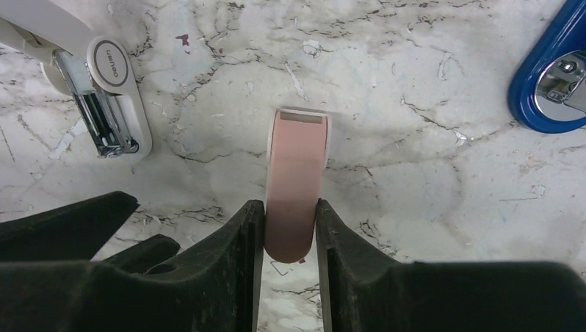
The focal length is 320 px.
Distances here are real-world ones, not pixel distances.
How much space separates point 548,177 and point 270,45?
5.77 inches

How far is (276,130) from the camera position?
133mm

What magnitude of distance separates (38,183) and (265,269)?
159 mm

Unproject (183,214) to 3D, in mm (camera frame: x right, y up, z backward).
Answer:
(-68, -30, -199)

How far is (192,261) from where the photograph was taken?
0.256 ft

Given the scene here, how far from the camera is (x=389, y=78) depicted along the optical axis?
144 mm

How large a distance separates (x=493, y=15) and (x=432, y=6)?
0.025 metres

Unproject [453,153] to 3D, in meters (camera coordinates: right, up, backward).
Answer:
(0.078, 0.006, -0.153)

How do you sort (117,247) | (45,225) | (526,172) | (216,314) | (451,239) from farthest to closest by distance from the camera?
(117,247)
(451,239)
(526,172)
(45,225)
(216,314)

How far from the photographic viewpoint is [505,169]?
0.495 ft

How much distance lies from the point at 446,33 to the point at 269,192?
0.101m

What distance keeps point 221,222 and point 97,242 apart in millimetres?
68

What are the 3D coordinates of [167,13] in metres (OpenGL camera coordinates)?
(-0.059, 0.072, -0.150)

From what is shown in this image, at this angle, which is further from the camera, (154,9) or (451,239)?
(451,239)

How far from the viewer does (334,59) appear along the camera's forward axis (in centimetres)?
14.5

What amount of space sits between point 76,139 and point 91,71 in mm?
68

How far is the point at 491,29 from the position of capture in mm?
128

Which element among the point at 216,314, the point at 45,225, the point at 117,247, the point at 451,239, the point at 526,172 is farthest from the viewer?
the point at 117,247

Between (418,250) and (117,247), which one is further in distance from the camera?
(117,247)

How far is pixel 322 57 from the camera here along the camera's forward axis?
14.6cm

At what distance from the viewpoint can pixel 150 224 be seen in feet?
0.682

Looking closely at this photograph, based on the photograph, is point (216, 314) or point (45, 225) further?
point (45, 225)

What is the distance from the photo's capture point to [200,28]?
0.150 m
